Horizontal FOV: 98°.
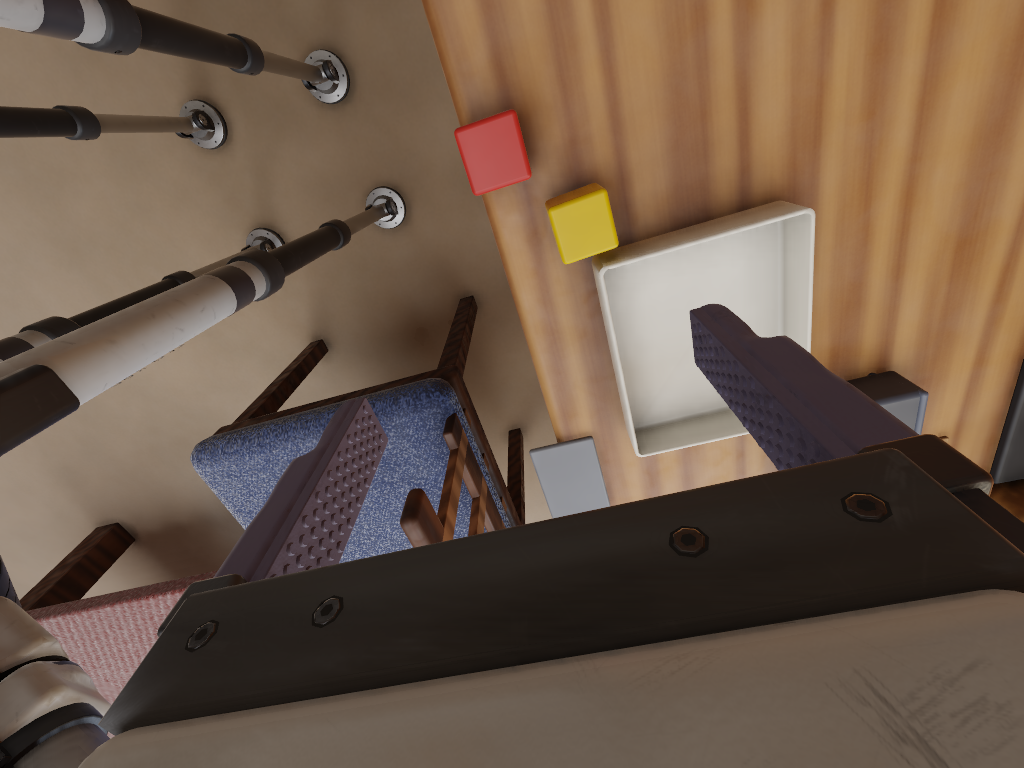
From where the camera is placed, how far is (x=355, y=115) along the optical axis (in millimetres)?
1011

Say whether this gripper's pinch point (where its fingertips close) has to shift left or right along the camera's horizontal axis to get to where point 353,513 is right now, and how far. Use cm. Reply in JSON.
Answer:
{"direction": "left", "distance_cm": 5.1}

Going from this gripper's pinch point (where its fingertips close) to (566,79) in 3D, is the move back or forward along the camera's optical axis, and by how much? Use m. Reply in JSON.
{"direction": "forward", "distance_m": 0.209}

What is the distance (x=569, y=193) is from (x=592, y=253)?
6.0cm

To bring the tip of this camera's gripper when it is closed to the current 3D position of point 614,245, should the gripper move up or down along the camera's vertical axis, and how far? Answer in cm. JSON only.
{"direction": "up", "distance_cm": 11.6}

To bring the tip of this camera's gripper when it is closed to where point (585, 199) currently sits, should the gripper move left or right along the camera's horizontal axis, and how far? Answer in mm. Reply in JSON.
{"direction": "right", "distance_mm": 55}

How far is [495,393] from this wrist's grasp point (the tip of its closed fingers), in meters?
1.220

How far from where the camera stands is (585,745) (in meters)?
0.040

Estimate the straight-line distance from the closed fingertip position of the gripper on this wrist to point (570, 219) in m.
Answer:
0.257

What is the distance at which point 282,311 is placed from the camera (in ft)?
4.084

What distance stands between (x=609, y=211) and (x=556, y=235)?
0.047 meters

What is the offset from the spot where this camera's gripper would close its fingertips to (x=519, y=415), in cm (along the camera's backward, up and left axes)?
(-125.8, -10.1, -1.9)

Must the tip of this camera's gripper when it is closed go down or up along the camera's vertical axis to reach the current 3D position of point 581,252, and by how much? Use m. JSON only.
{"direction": "up", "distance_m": 0.111}

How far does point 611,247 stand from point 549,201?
0.069 meters

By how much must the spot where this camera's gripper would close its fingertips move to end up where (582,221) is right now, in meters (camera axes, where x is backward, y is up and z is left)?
(-0.216, 0.133, -0.053)

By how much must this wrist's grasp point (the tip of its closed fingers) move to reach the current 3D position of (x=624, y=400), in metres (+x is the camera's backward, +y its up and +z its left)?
(-0.303, -0.018, -0.110)

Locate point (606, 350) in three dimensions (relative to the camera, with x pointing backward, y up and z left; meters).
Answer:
(-0.481, 0.036, -0.102)

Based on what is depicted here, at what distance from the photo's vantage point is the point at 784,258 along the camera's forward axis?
42.3 centimetres

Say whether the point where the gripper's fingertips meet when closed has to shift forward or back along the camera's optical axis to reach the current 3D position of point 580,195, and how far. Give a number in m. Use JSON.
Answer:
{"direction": "forward", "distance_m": 0.211}

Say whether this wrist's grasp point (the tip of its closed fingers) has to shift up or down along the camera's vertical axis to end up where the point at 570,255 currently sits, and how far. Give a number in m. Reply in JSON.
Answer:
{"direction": "up", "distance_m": 0.109}
